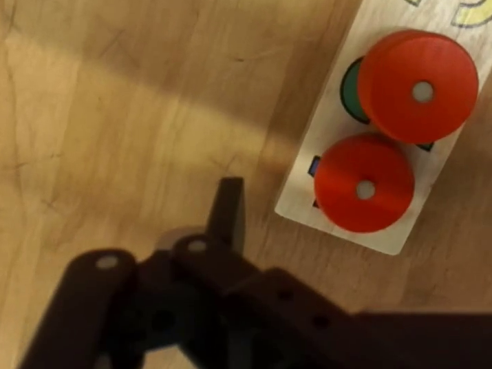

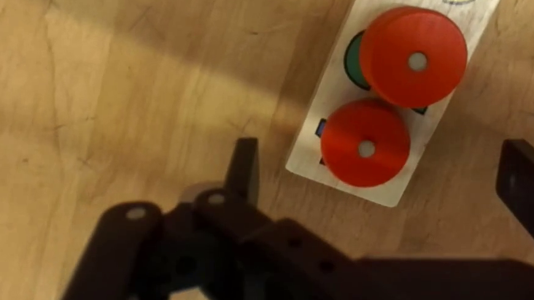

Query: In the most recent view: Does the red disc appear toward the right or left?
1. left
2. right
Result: 2. right
